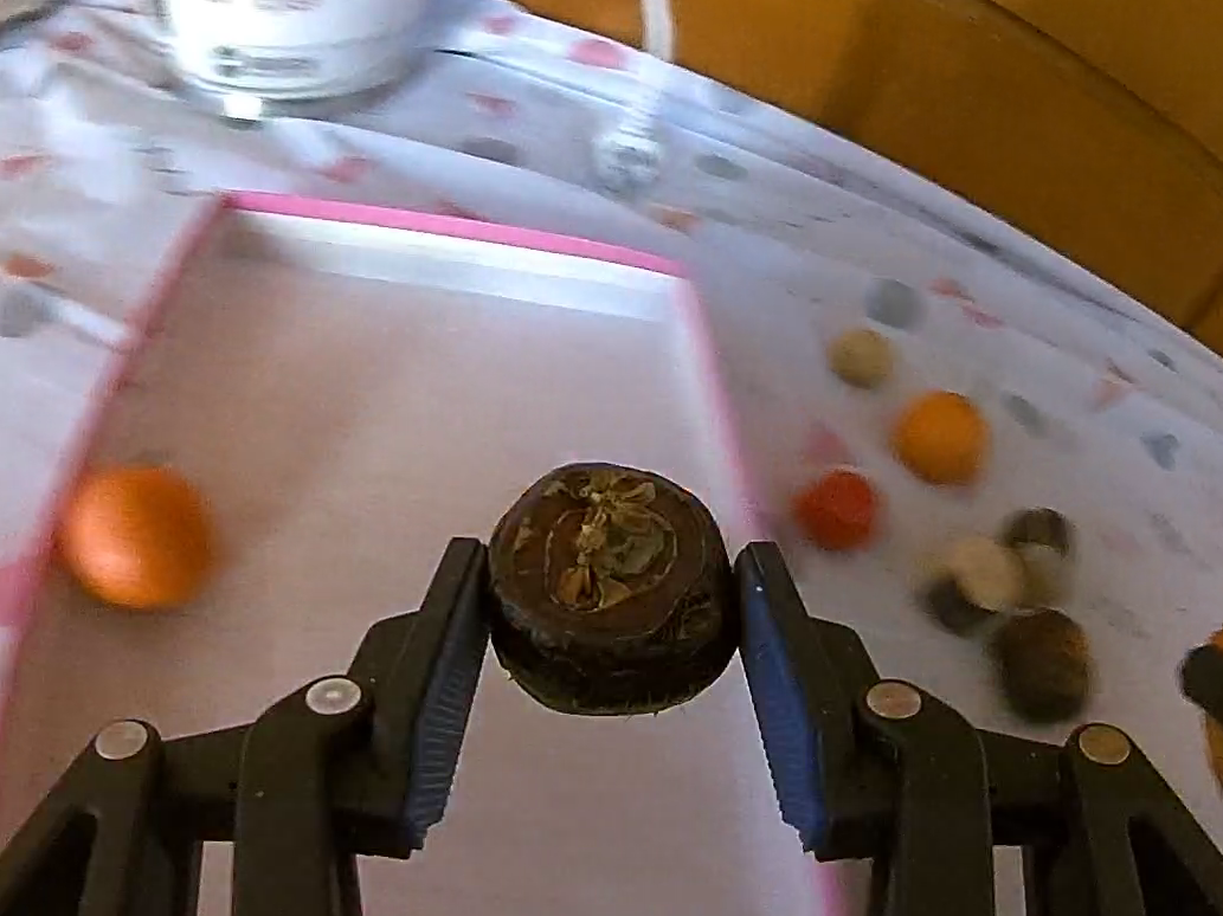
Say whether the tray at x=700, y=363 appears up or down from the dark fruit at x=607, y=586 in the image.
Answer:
up
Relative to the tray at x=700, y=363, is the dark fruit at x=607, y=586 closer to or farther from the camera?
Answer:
closer
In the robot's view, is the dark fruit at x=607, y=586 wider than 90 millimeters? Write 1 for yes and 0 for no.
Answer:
0
